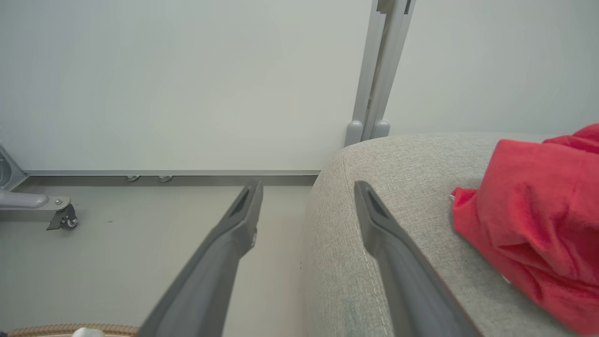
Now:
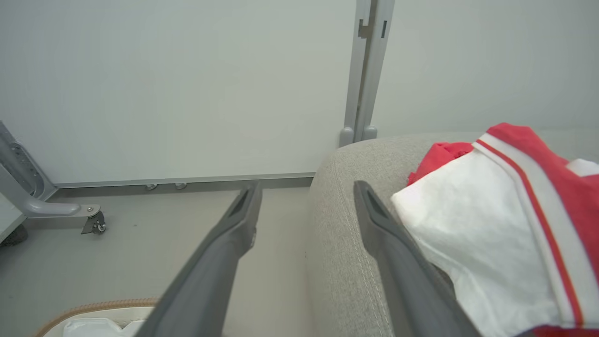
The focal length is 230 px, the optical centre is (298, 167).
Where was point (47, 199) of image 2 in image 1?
[13, 188]
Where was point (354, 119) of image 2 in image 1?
[364, 112]
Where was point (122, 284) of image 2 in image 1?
[89, 292]
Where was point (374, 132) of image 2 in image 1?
[386, 127]
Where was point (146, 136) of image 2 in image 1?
[123, 121]
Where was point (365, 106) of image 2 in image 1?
[378, 97]
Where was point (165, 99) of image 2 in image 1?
[144, 78]
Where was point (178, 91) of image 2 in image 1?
[159, 69]
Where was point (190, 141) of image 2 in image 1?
[173, 129]
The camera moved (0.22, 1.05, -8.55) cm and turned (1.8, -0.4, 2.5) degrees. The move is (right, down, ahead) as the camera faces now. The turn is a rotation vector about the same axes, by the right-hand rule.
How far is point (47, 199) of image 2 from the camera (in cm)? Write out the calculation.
Same point in image 1: (13, 188)
Lens distortion: too large to triangulate
Depth ~ 69.4 cm
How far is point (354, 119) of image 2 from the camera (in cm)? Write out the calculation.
Same point in image 1: (364, 112)
Lens distortion: small
With the camera's turn undone = (364, 112) rotated by (-1.8, 0.4, -2.5) degrees = (363, 117)
Parallax in x = 363 - 354 = 9 px, too small to triangulate
Depth ~ 64.7 cm
